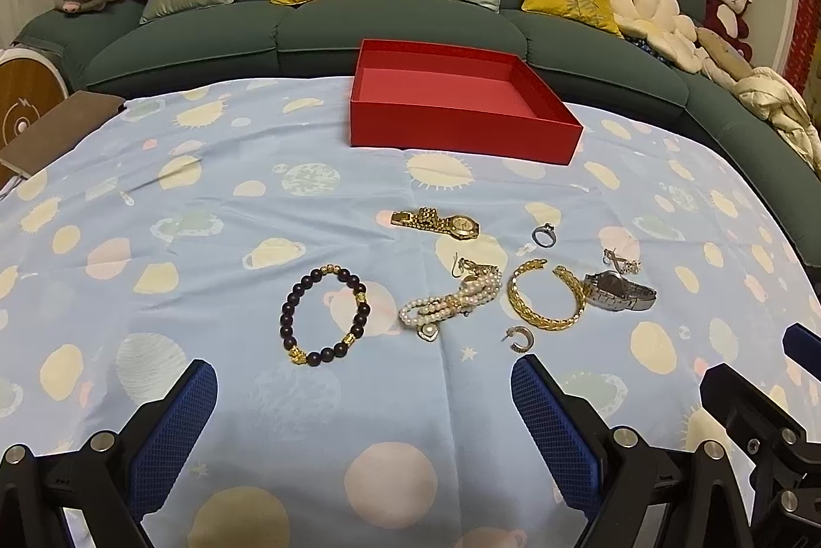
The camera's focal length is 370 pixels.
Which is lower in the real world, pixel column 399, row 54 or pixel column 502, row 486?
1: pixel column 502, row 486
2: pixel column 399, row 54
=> 1
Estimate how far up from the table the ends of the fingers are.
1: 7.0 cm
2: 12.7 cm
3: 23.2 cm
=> 1
